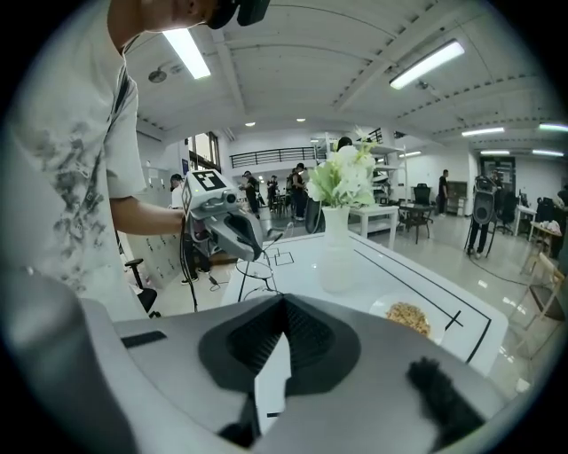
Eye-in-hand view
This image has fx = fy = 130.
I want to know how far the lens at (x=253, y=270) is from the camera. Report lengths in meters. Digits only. 0.472
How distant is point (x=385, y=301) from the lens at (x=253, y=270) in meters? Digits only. 0.419
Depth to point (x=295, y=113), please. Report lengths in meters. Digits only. 2.253
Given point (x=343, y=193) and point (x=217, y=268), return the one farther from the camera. point (x=217, y=268)
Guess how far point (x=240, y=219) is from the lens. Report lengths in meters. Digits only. 0.247
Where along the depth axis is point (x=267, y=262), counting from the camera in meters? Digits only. 0.523
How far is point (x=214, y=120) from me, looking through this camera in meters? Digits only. 2.071
